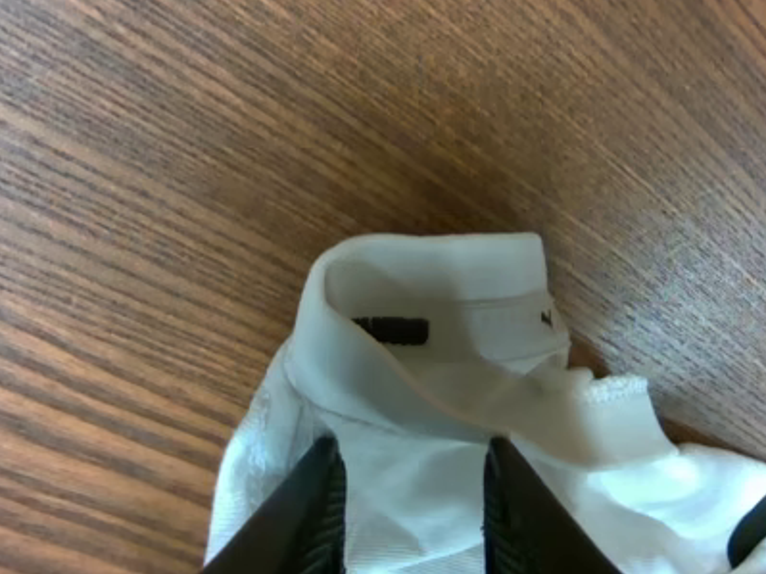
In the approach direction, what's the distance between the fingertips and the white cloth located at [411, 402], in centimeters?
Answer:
It's 1.9 centimeters.
